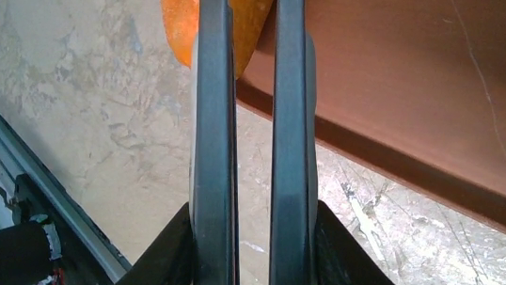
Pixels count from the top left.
1. Do I correct left or right to get aligned with the orange loaf at pixel x=181, y=2?
Left
2. what's the side-to-side gap from the fingers to the tray at pixel x=419, y=11
Right by 6.8 cm
3. what's the forward distance to the orange loaf at pixel x=181, y=2 from the fingertips along the gripper's pointing direction
About 8.1 cm
4. tcp to the tray at pixel x=419, y=11 along the approach axis, how far
About 8.3 cm
5. How much do I need to move up or down, in my own frame, to center the gripper on the orange loaf at pixel x=181, y=2?
Up by 3.6 cm
